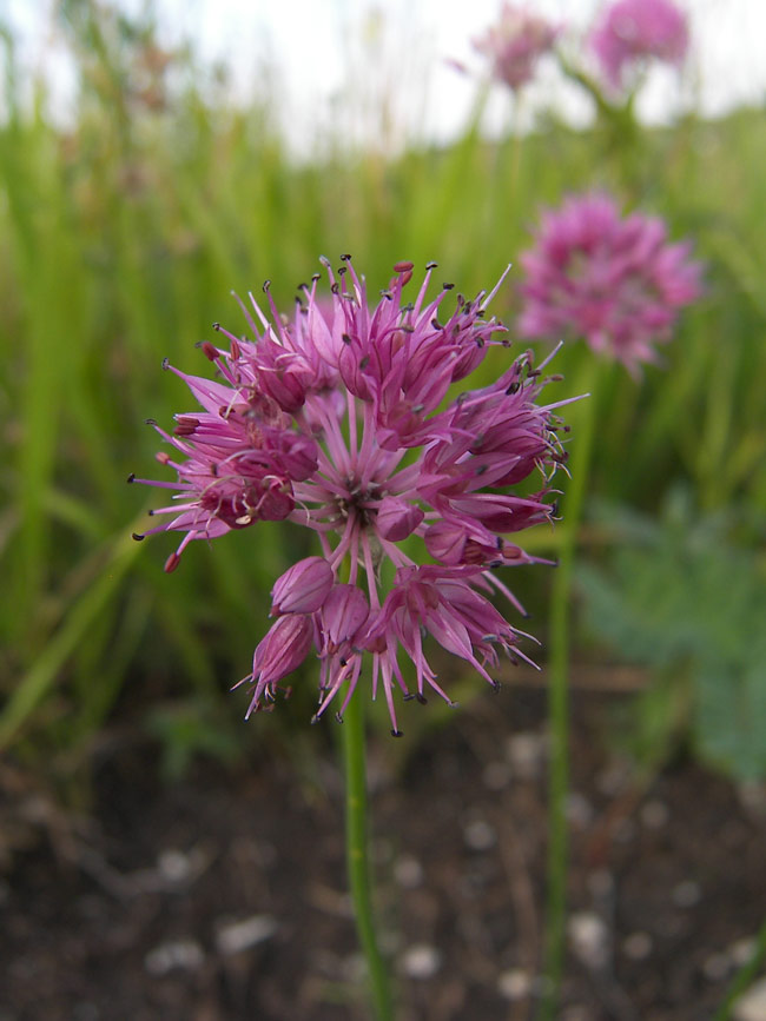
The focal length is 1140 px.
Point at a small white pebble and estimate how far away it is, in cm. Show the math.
Pixel: (244, 934)
Endpoints: (216, 946), (276, 922)
Span in the image = sqrt((276 - 216)^2 + (946 - 922)^2) = 65 px
Physical span ≈ 1.2 cm
Depth = focal length * physical span / span in the image = 1140 * 1.2 / 65 = 21.0 cm
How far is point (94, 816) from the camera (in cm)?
23.7
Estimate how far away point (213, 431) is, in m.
0.132
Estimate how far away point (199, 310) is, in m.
0.262
